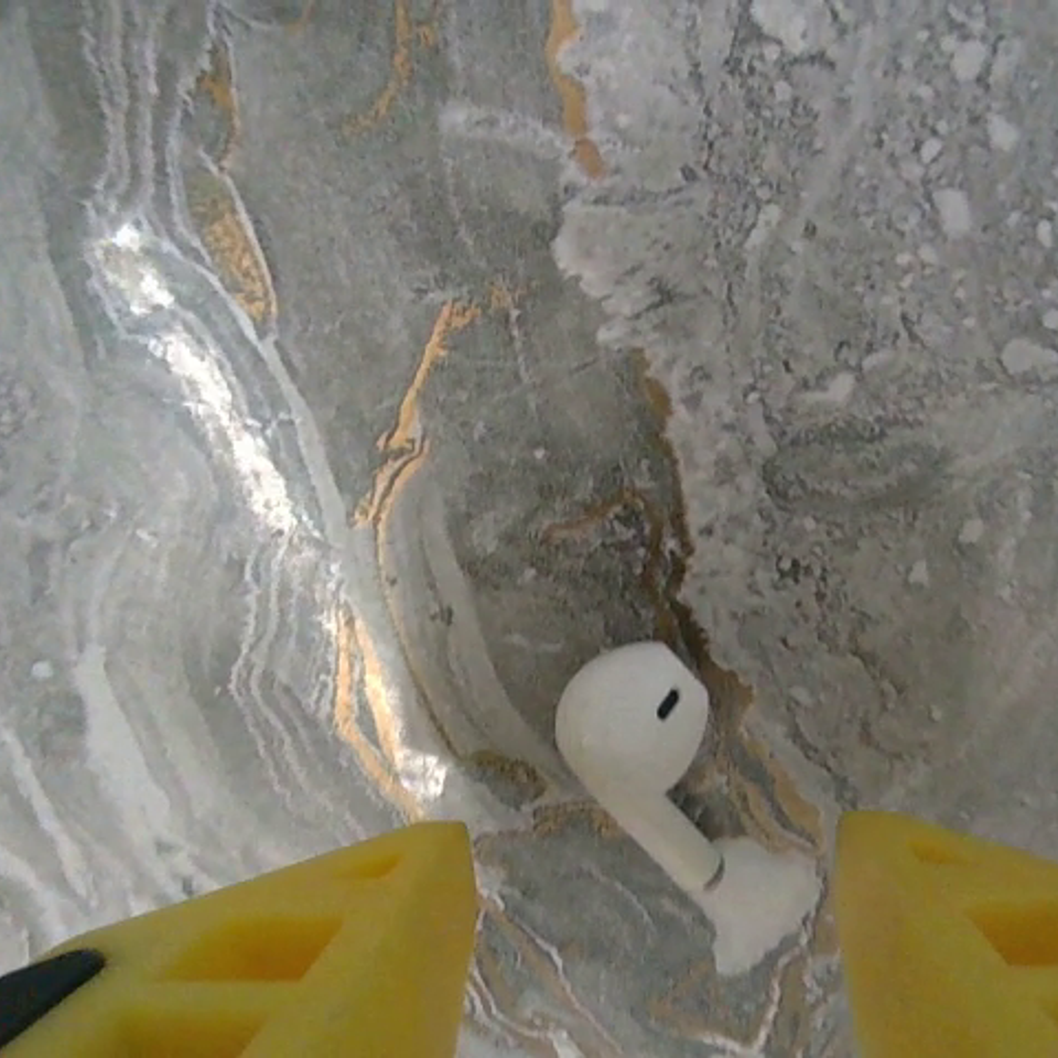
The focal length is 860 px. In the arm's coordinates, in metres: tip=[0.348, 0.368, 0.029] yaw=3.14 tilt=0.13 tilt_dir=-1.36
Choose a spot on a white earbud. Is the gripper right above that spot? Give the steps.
White earbud: pixel (633, 710)
Spot straight below the gripper: (654, 820)
Error right in the picture ≈ -0.002 m
Error up in the picture ≈ 0.017 m
Picture right, in the arm's axes = (cos(yaw), sin(yaw)) = (cos(3.14), sin(3.14)) = (-1.000, 0.002)
Picture up, in the arm's axes = (-sin(yaw), cos(yaw)) = (-0.002, -1.000)
Move = error right × picture right + error up × picture up = -0.002 × (-1.000, 0.002) + 0.017 × (-0.002, -1.000) = (0.002, -0.017) m
Target = tip + move = (0.348, 0.368) + (0.002, -0.017) = (0.350, 0.351) m
Length of the move = √(0.002² + (-0.017)²) = 0.017 m
Lined up (within 0.02 m)? 0.017 < 0.02, so yes
